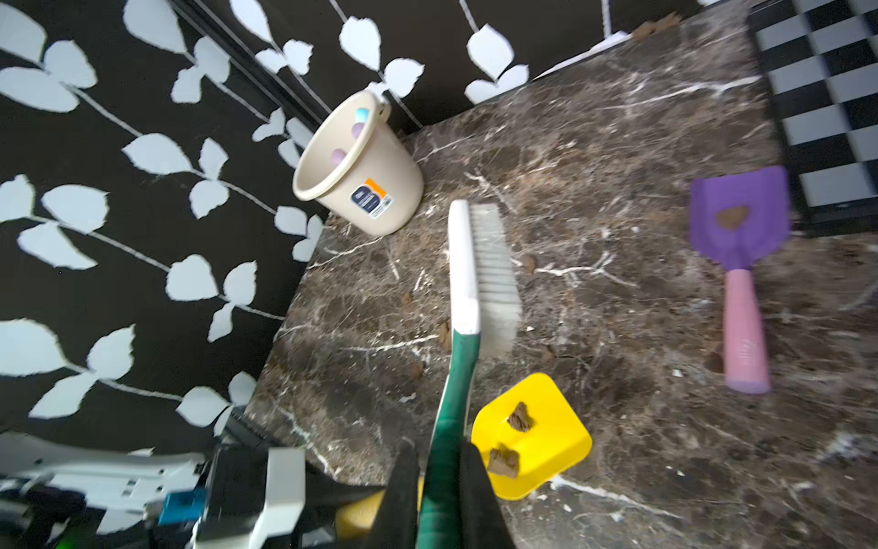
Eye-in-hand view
Aligning the claw with the purple trowel near (738, 224) in the gripper frame takes 29cm to the right and 0cm up.
Along the camera's viewing axis, the purple trowel near (738, 224) is 29cm out.
